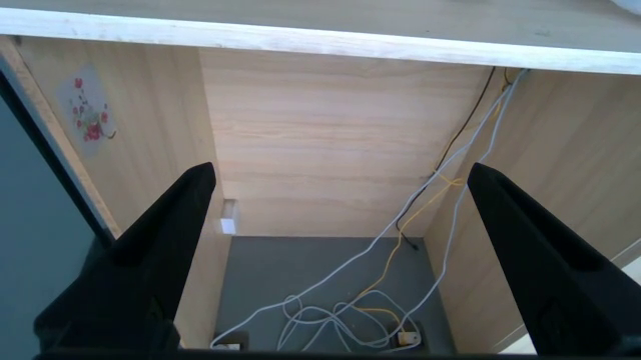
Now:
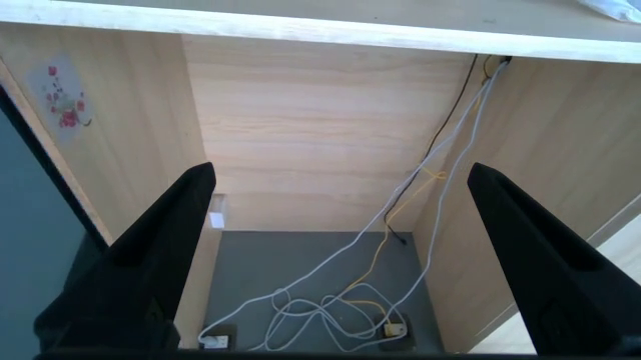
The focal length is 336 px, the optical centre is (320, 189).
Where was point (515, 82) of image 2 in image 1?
[537, 88]
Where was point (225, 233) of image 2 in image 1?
[236, 238]
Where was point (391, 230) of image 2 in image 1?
[403, 236]
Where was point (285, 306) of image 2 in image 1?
[297, 313]
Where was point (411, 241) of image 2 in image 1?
[422, 247]
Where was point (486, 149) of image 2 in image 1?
[505, 156]
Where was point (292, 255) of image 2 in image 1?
[304, 261]
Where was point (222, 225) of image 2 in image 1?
[233, 231]
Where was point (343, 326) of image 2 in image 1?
[356, 334]
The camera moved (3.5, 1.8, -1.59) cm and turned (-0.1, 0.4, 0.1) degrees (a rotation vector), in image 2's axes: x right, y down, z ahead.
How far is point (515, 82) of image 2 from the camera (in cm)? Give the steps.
Match in image 1: (537, 88)
Lens distortion: small
With the camera's turn undone = (537, 88) rotated by (0.1, -0.4, -0.1) degrees = (534, 87)
Disparity in x = 534 - 515 = 19 px
Pixels from centre = 534 - 320 = 214 px
Depth = (focal length × move right - pixels from centre × move ahead) / disparity = (336 × 3.5 - 214 × (-1.59)) / 19 = (1176 - (-340.26)) / 19 = 1516.26 / 19 = 79.8 cm
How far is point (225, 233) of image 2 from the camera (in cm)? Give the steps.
Match in image 1: (236, 238)
Lens distortion: small
With the camera's turn undone = (236, 238) rotated by (0.1, -0.4, -0.1) degrees = (234, 238)
Disparity in x = 234 - 225 = 9 px, too small to triangulate
Estimated depth ≈ 129.4 cm
